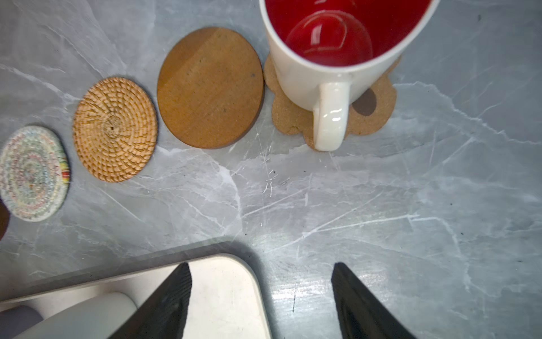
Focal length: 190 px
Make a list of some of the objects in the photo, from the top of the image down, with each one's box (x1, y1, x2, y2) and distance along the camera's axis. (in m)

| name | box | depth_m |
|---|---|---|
| white mug | [259, 0, 440, 151] | 0.101 |
| white cylindrical object | [259, 0, 440, 151] | 0.108 |
| round wooden coaster | [157, 27, 264, 149] | 0.183 |
| flower-shaped cork coaster | [264, 55, 399, 149] | 0.162 |
| woven wicker coaster | [73, 77, 157, 182] | 0.208 |
| white tray | [0, 255, 271, 339] | 0.188 |
| white cylindrical object | [15, 292, 137, 339] | 0.171 |

